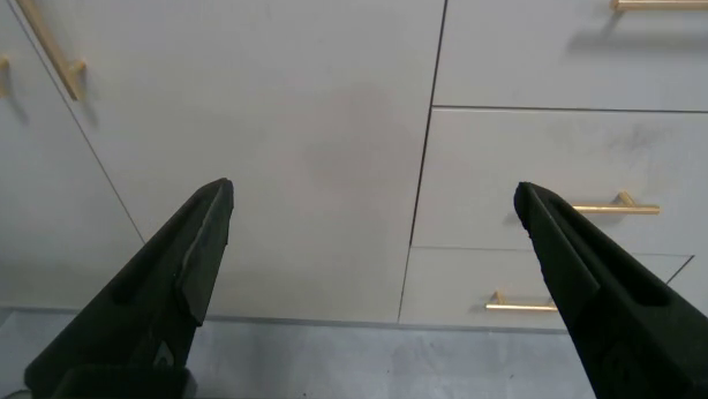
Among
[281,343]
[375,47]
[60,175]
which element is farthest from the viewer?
[281,343]

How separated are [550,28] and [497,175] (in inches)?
7.59

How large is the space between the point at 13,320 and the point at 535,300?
1055 mm

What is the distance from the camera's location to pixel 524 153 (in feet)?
1.56

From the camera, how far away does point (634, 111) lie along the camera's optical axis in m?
0.43

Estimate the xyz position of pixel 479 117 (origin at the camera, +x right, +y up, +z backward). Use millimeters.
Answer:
(146, 97, -442)

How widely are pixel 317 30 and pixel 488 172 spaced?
0.28 m

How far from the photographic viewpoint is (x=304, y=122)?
45.3cm

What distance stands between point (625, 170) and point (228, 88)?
1.660ft

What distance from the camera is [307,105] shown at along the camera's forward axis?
0.44 meters

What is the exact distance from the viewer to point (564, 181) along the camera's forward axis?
0.50 metres

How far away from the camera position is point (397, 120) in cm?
44.7

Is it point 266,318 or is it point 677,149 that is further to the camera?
point 266,318

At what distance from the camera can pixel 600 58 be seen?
0.39 meters

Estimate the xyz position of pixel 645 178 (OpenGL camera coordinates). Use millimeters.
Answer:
(383, 28, -493)

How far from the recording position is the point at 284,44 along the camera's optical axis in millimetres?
385

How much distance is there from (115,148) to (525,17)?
0.51m

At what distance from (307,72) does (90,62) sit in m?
0.24

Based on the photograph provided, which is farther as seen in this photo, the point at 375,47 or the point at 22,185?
the point at 22,185

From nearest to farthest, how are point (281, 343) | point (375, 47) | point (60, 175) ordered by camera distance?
1. point (375, 47)
2. point (60, 175)
3. point (281, 343)

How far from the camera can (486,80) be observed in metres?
0.41

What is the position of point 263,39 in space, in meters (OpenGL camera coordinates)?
(-0.094, 0.164, -0.383)

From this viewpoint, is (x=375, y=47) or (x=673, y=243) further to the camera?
(x=673, y=243)
